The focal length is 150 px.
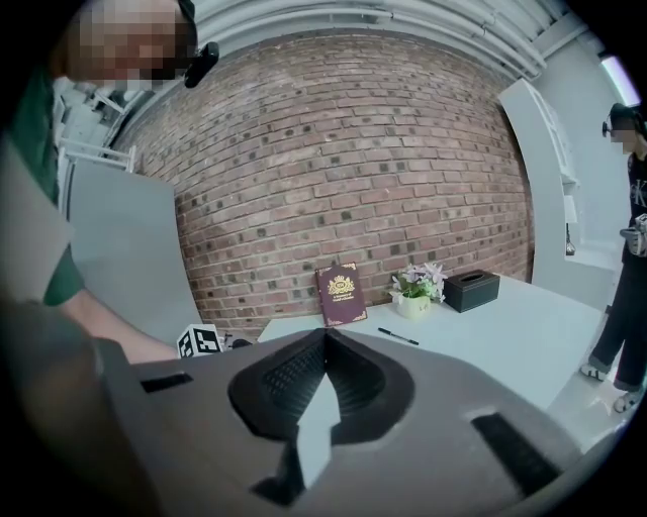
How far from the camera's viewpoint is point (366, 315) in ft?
1.728

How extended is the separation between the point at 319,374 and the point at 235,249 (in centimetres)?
68.9

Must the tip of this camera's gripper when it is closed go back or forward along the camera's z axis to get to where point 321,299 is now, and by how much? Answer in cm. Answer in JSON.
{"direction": "forward", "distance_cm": 44.5}

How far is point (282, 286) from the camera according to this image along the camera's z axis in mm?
653

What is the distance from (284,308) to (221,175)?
2.282 feet

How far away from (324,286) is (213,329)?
387 mm

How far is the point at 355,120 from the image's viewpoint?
541mm

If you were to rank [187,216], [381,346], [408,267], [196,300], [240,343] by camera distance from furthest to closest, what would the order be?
[196,300]
[187,216]
[408,267]
[240,343]
[381,346]

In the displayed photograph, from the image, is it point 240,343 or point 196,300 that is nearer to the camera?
point 240,343

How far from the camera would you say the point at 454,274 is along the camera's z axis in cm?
61.9

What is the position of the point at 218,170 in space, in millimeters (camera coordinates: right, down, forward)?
(-507, -403, 589)

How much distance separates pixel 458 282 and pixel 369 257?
361 mm

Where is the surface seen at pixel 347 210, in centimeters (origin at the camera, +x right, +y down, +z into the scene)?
(9.0, -17.8, 60.1)

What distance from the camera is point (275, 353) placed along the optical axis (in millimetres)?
68

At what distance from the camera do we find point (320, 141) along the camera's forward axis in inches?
22.13

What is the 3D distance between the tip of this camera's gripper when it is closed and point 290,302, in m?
0.597

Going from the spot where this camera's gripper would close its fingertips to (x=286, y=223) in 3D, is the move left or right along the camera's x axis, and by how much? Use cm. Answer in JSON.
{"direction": "left", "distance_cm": 15.2}

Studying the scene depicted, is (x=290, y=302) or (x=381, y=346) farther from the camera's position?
(x=290, y=302)

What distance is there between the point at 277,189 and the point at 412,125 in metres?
0.701

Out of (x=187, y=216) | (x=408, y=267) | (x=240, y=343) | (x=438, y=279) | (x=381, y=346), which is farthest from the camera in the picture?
(x=187, y=216)

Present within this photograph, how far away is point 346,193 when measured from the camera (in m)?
0.592

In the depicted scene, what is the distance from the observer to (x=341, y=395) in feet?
0.264

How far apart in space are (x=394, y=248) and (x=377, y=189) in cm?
26.0

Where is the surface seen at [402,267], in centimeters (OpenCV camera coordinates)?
(34.0, 5.6, 62.5)

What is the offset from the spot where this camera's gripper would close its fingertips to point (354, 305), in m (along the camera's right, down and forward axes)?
(0.115, 0.135, 0.434)

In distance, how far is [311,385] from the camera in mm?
83

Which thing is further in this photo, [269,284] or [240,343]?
[269,284]
